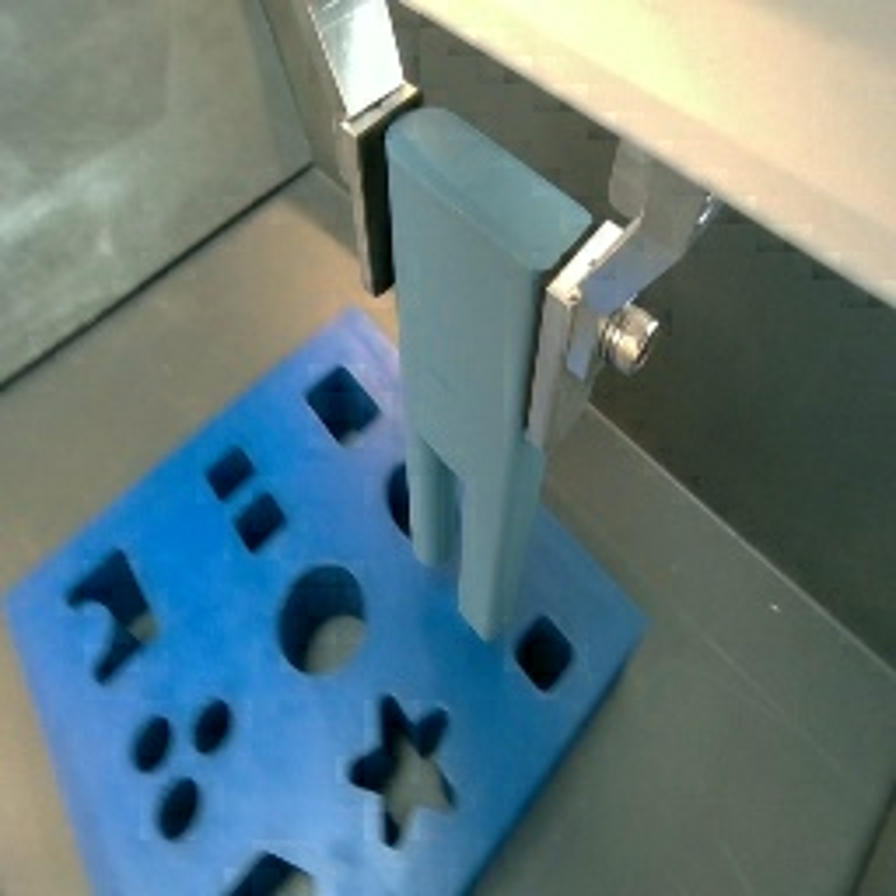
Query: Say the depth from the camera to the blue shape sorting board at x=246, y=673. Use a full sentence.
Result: The blue shape sorting board at x=246, y=673 lies at roughly 25.5 centimeters from the camera.
